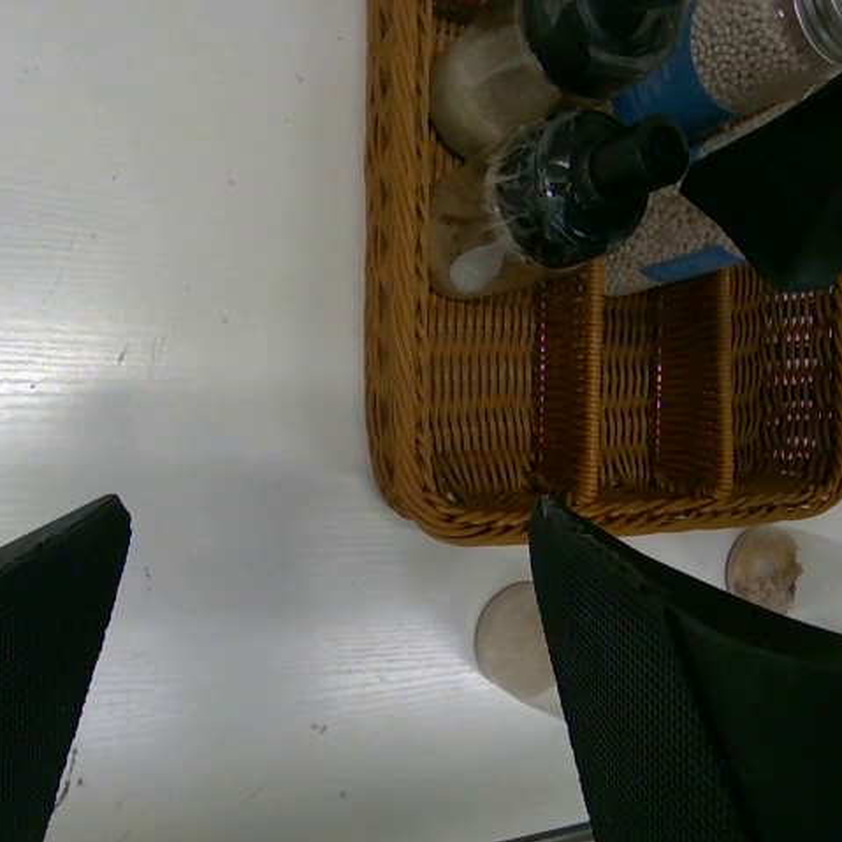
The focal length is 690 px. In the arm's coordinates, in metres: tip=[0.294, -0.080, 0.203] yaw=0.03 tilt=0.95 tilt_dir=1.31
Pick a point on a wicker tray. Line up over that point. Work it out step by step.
Wicker tray: pixel (693, 405)
Going straight down, the gripper lands at: (191, 466)
Error right in the picture ≈ 0.267 m
Error up in the picture ≈ 0.032 m
Picture right, in the arm's axes = (cos(yaw), sin(yaw)) = (cos(0.03), sin(0.03)) = (1.000, 0.030)
Picture up, in the arm's axes = (-sin(yaw), cos(yaw)) = (-0.030, 1.000)
Move = error right × picture right + error up × picture up = 0.267 × (1.000, 0.030) + 0.032 × (-0.030, 1.000) = (0.266, 0.040) m
Goal = tip + move = (0.294, -0.080) + (0.266, 0.040) = (0.560, -0.040) m
Length of the move = √(0.266² + 0.040²) = 0.269 m
Already lined up (within 0.02 m)? 0.269 ≥ 0.02, so no
